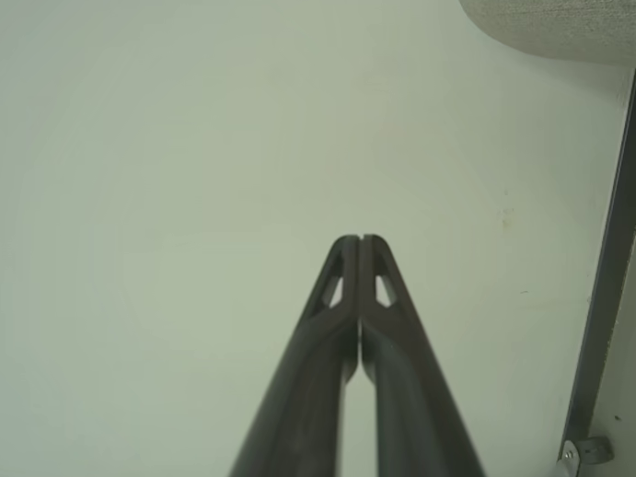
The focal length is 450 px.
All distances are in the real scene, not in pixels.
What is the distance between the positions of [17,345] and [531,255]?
29.72 inches

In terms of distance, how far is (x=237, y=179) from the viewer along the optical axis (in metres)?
0.592

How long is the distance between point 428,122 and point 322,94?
0.449 feet

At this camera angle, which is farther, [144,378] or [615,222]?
[144,378]

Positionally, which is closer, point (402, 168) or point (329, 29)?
point (329, 29)

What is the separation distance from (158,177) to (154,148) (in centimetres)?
3.6

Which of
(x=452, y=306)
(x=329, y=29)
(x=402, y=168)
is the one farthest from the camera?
(x=452, y=306)

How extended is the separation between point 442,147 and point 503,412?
0.517 metres

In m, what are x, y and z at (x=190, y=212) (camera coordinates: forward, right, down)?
(0.611, -0.160, -0.035)

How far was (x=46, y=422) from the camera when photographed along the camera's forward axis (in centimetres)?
75.1

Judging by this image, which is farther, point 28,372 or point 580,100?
point 28,372

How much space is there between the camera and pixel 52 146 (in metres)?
0.568

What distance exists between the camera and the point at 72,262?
63.6 centimetres

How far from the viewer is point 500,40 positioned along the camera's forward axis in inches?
16.04

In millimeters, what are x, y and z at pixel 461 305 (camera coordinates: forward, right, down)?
(682, 225, 103)

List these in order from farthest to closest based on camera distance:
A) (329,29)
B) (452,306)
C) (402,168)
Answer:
(452,306)
(402,168)
(329,29)

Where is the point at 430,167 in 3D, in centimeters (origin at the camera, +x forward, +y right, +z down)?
(58.5, 15.0, -9.6)

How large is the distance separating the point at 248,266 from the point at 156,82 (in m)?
0.257

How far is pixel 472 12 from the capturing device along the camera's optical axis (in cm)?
39.9

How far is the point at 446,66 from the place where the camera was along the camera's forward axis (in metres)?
0.527

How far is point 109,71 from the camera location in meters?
0.533

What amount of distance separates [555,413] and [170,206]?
29.64 inches

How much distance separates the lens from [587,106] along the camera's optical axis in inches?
21.60
